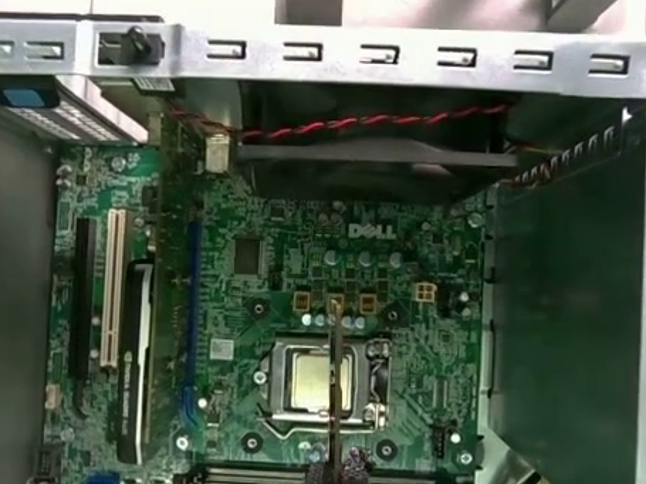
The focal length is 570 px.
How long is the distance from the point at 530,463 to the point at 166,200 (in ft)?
0.674

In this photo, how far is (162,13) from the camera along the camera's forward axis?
0.340 m

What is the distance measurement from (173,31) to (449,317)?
21.5 centimetres

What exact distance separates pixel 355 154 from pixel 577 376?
12.5cm

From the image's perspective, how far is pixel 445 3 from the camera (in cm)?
33.7

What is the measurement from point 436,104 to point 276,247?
16.2 centimetres

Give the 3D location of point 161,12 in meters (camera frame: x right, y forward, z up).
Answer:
(-0.098, 0.340, 0.138)

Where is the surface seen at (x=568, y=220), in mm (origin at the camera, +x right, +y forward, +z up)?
(100, 232, 8)

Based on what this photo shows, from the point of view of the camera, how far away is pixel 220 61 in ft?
0.537

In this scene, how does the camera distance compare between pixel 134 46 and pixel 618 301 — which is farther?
pixel 618 301

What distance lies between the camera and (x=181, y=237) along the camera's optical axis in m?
0.277

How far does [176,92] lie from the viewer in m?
0.181

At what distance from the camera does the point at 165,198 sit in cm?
25.4

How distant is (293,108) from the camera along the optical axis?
0.179m

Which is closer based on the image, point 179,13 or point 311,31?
point 311,31

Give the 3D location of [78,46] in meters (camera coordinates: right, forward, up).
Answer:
(-0.071, 0.163, 0.057)

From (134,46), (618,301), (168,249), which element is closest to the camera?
(134,46)

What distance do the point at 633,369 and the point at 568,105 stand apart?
86 millimetres

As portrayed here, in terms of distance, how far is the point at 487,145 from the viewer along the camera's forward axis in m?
0.180

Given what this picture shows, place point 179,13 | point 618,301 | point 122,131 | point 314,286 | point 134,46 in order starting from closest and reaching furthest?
point 134,46 → point 618,301 → point 122,131 → point 314,286 → point 179,13

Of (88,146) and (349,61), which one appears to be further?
(88,146)

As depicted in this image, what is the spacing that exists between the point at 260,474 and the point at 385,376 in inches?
3.50

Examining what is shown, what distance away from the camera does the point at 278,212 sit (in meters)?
0.317
